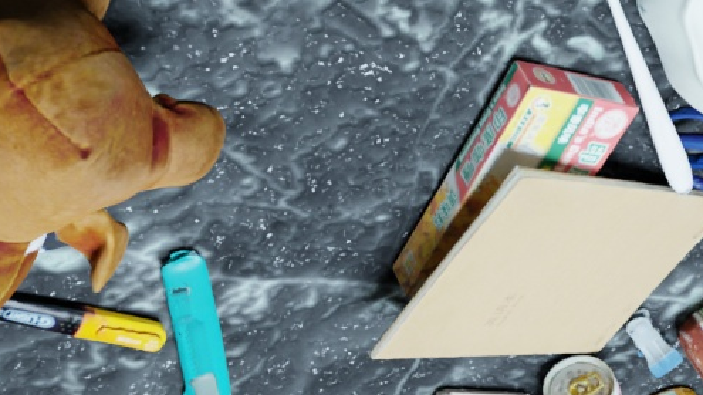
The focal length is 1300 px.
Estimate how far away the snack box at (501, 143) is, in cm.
74.1
